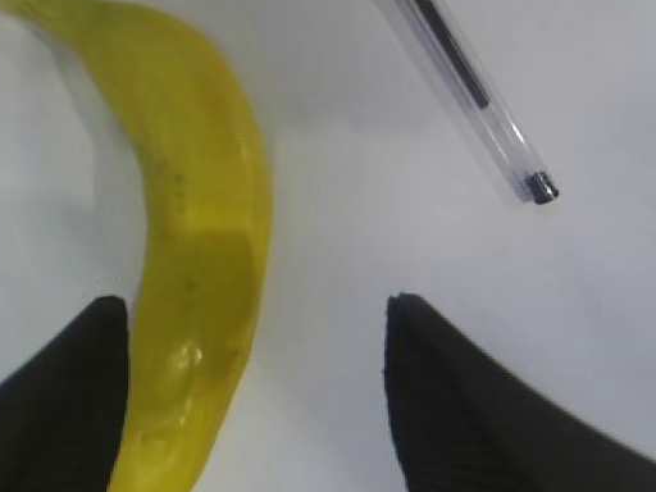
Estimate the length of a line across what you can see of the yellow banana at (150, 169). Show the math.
True size ≈ 12.4 cm
Edges: (112, 1), (213, 443)
Apparent size = √((213 - 112)² + (443 - 1)²) = 453 px
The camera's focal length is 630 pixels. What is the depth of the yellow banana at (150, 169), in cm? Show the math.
Distance = focal length · true size / apparent size = 630 · 12.4 / 453 = 17.2 cm
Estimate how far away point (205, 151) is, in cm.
16.3
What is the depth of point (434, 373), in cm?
9.3
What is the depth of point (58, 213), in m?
0.20
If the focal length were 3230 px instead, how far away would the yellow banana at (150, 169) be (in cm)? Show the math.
Distance = focal length · true size / apparent size = 3230 · 12.4 / 453 = 88.4 cm
